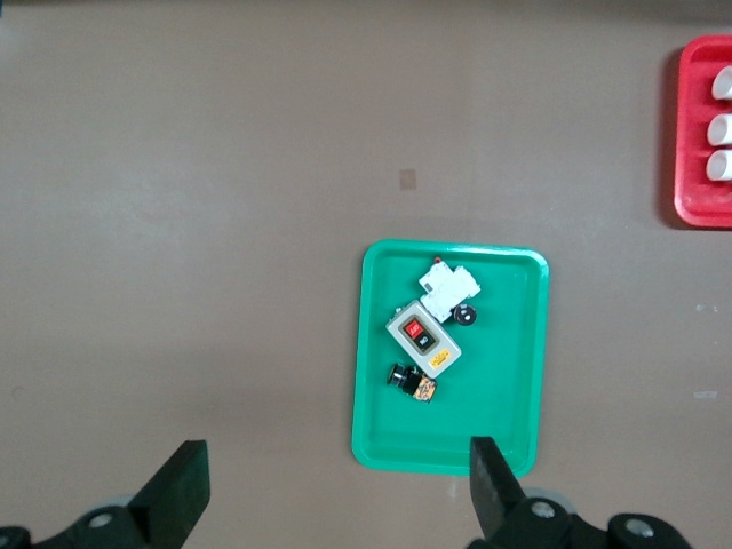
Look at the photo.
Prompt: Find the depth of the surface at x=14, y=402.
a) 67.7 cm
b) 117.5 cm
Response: a)

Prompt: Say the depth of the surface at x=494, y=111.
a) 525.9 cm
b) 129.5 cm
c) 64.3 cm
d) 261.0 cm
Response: c)

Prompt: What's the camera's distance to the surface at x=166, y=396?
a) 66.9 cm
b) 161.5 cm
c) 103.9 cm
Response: a)

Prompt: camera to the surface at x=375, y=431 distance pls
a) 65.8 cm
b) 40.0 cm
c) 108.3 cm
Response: a)

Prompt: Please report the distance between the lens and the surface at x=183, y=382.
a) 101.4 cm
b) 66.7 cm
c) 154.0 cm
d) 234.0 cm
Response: b)

